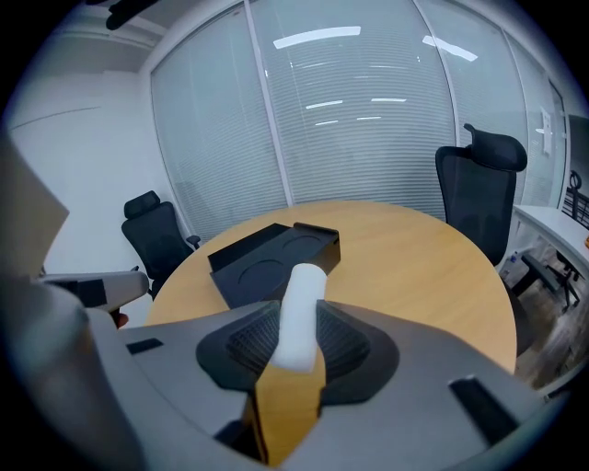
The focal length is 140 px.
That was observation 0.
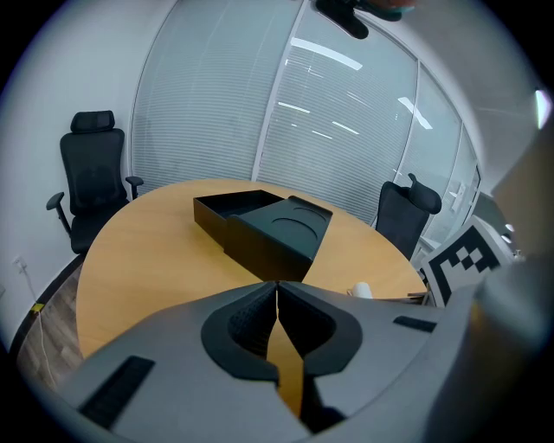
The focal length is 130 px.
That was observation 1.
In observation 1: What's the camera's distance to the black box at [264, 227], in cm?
18.0 centimetres
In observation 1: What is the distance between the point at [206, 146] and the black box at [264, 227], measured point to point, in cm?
80.7 centimetres
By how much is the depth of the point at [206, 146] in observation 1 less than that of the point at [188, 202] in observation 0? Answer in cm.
31.5 centimetres
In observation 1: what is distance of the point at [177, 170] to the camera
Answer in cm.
74.1 centimetres
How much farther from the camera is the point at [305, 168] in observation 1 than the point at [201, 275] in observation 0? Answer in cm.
44.0 centimetres
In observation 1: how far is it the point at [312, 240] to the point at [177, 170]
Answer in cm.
98.7 centimetres
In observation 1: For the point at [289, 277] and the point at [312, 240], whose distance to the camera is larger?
the point at [312, 240]
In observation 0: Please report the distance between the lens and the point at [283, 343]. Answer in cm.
9.2 centimetres
